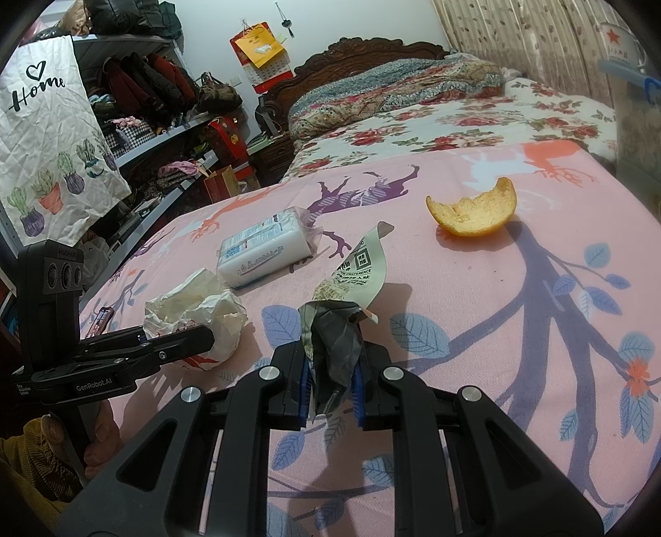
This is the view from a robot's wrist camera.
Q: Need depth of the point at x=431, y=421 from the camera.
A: It's 2.2in away.
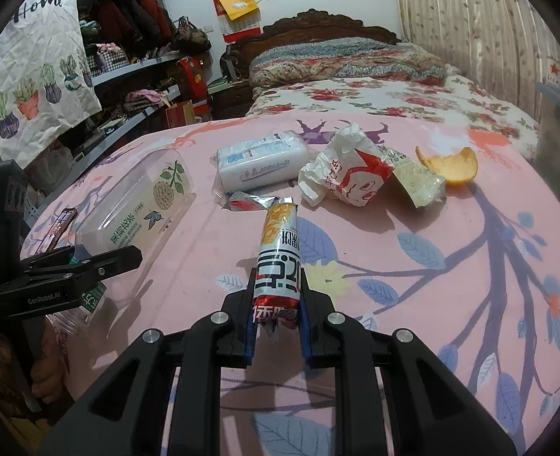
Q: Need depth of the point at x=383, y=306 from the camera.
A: It's 4.9in away.
